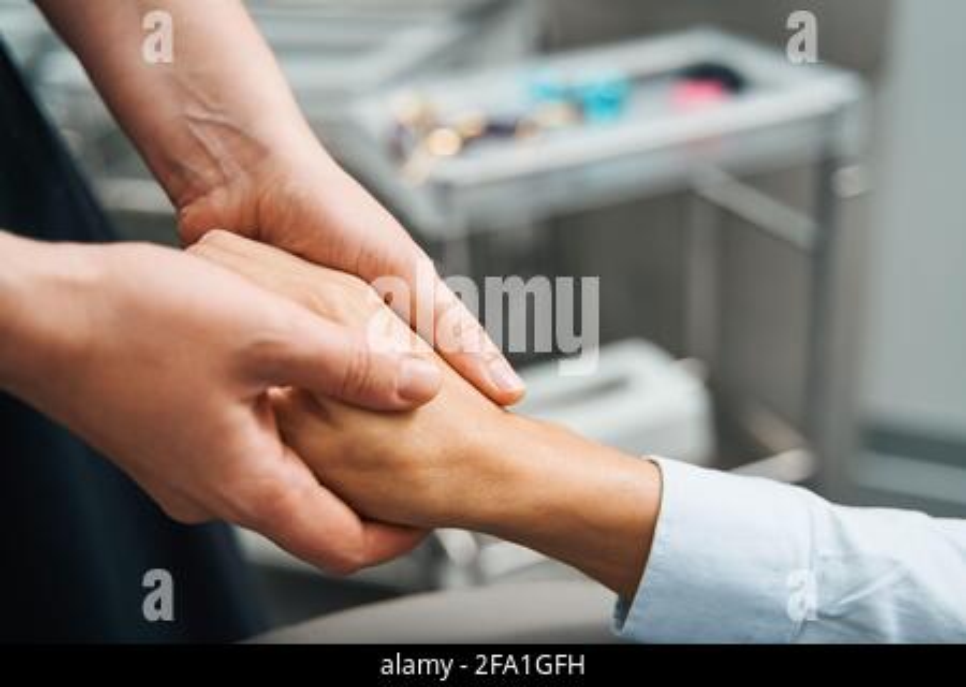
Question: Distance of the white shirt cuff at pixel (724,561) from the lens? (Unit: mm) Leave out the unit.
Answer: 842

Question: Ignore everything else; how wide is the white shirt cuff at pixel (724,561)? (Unit: mm) Leave out the unit.
Answer: 105

